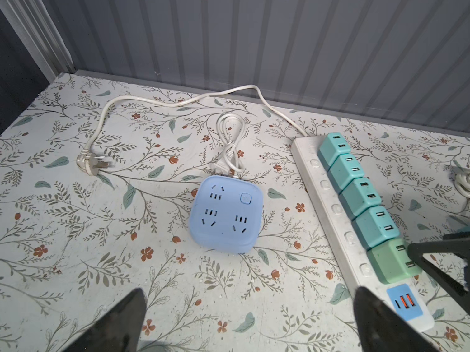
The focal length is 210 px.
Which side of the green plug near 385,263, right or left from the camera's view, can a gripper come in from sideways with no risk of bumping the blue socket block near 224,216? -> right
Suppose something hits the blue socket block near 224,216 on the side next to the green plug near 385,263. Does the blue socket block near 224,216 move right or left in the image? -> left
